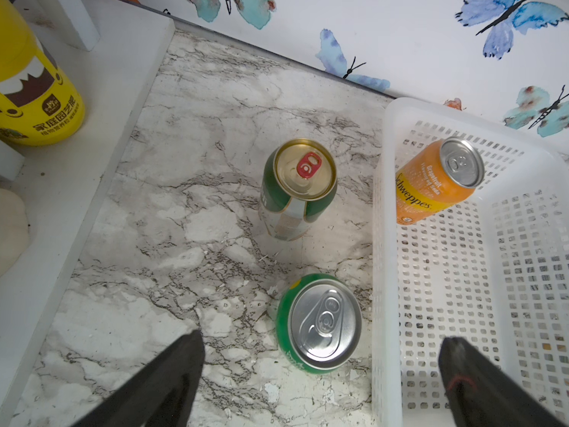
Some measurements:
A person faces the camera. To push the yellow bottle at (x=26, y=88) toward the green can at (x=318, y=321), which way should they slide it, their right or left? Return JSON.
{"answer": "left"}
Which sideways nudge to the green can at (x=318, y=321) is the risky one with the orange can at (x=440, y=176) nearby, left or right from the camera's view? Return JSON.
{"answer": "right"}
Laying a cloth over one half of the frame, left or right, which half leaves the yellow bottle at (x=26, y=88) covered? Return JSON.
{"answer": "left"}
